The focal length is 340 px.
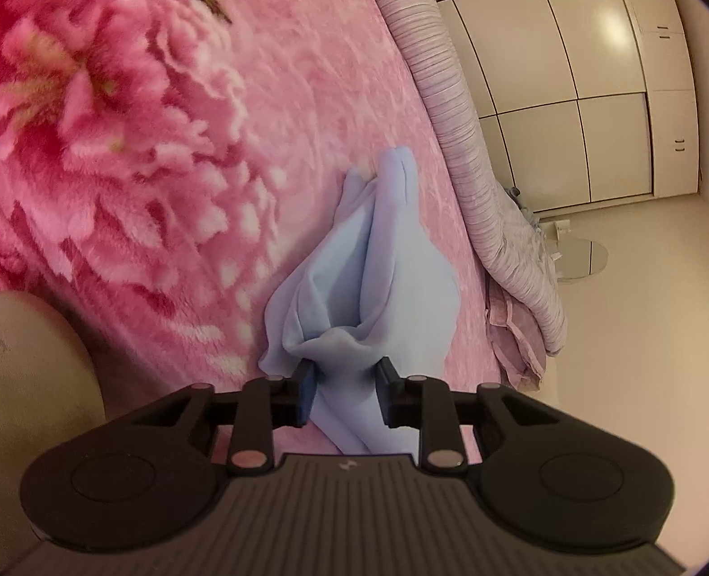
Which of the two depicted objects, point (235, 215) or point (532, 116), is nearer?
point (235, 215)

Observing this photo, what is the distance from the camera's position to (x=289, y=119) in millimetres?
212

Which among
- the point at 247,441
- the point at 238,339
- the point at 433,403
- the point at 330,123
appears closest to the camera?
the point at 247,441

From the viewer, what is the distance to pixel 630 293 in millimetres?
1508

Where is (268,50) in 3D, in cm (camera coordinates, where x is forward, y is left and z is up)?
(19.5, 6.2, 17.4)

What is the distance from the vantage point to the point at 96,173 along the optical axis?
91mm

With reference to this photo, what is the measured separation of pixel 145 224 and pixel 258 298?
2.84 inches

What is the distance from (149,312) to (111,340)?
20 mm

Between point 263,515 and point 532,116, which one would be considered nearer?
point 263,515

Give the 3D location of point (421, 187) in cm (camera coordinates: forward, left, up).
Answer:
(59.4, -12.5, 18.5)

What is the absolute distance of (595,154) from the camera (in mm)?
1778

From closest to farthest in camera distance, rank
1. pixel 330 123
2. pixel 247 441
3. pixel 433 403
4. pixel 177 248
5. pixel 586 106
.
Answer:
1. pixel 247 441
2. pixel 433 403
3. pixel 177 248
4. pixel 330 123
5. pixel 586 106

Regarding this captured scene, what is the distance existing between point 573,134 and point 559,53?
574 millimetres

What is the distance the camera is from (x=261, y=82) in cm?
18.5

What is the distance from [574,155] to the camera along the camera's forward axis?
183.7cm

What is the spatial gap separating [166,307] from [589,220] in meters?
2.622

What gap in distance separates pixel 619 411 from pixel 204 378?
181.0 cm

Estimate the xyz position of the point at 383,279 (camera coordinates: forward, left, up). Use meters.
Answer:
(0.197, -0.017, 0.005)

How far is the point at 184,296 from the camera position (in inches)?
5.02

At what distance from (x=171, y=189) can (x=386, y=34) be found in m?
0.702

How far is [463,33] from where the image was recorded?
1497 millimetres

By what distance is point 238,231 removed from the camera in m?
0.158

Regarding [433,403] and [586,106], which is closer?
[433,403]
